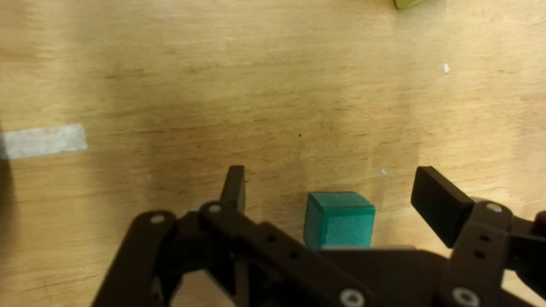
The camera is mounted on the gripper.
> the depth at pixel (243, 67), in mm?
163
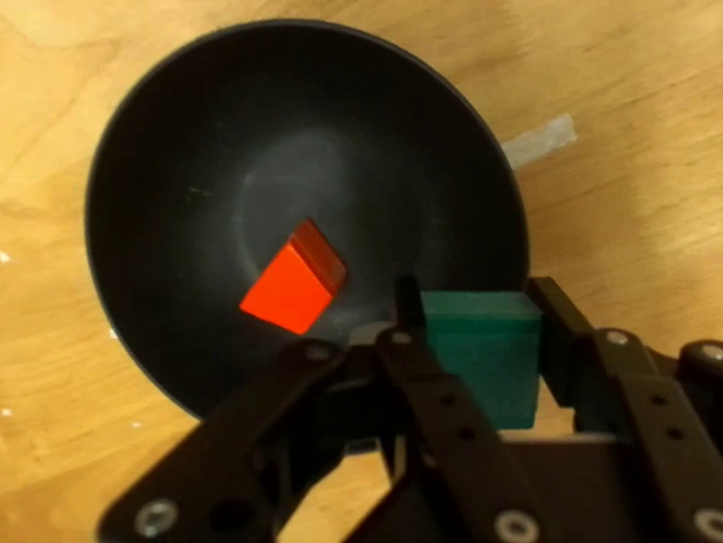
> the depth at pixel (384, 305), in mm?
273
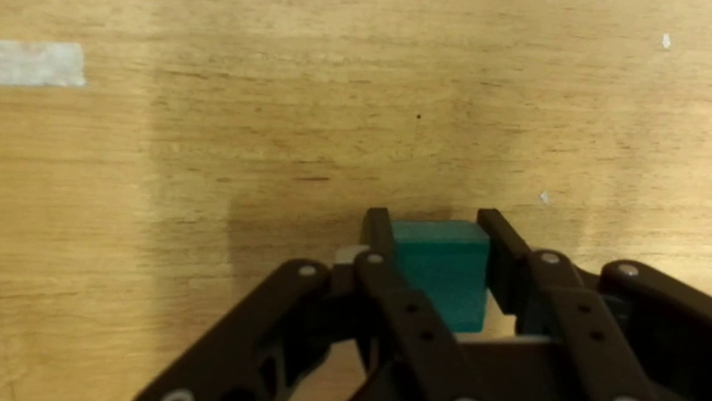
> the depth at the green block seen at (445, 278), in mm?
151
